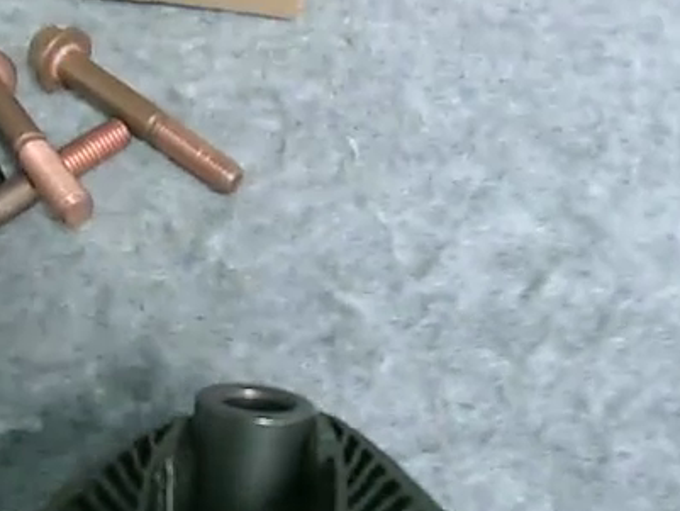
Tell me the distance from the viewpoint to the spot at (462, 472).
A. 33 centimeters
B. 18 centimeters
B
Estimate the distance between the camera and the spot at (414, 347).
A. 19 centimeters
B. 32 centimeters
A
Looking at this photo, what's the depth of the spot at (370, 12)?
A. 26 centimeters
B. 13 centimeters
A
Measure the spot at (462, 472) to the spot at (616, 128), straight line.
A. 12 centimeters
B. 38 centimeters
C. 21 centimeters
A
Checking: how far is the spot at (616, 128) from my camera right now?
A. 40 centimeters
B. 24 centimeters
B
